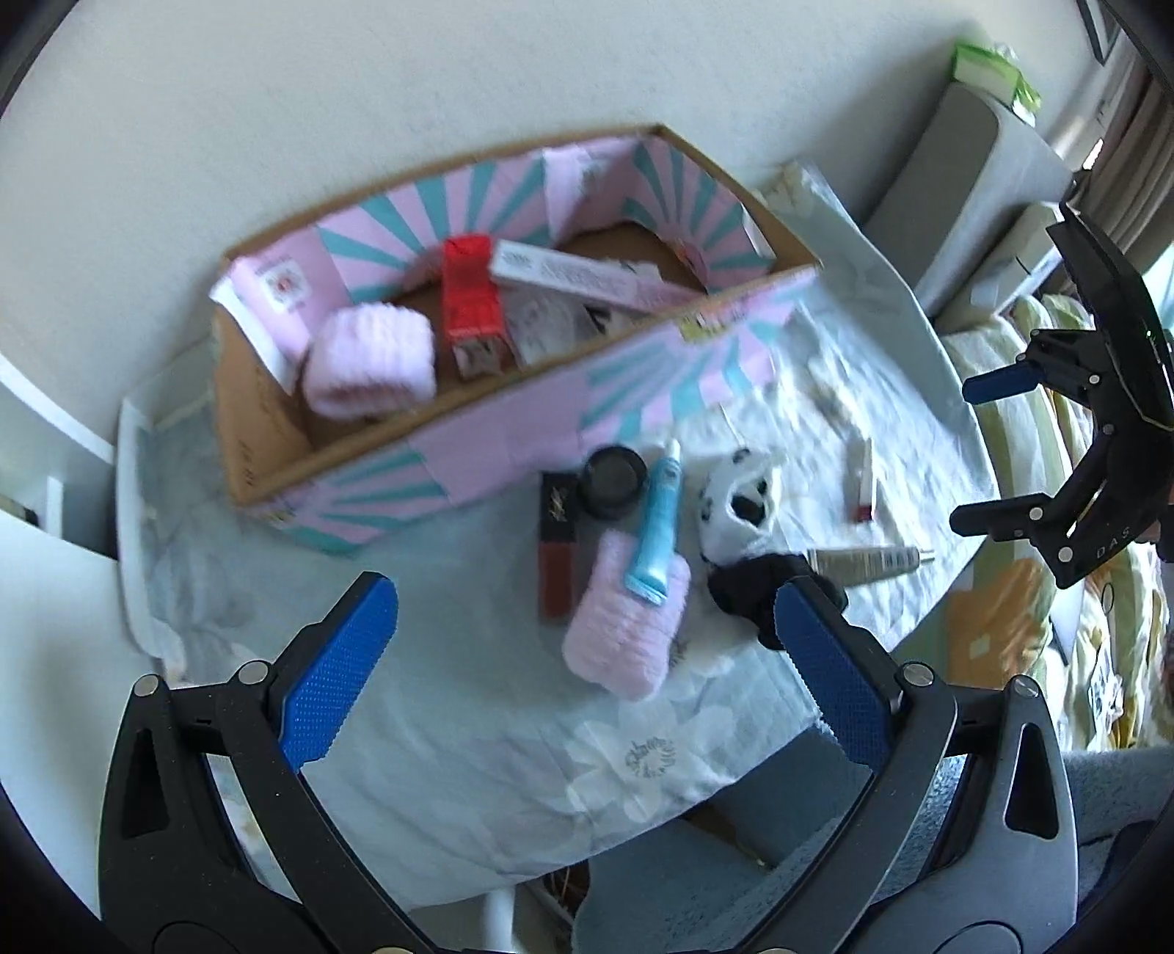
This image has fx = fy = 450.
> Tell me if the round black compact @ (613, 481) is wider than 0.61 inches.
yes
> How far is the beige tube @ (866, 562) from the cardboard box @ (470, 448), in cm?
~26.1 centimeters
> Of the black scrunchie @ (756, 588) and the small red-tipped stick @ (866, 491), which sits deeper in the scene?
the small red-tipped stick
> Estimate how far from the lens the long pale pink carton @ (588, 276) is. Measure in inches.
~9.8 inches
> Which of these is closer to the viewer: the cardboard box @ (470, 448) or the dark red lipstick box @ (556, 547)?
the cardboard box
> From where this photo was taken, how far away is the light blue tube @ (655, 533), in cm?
~23.0 centimeters
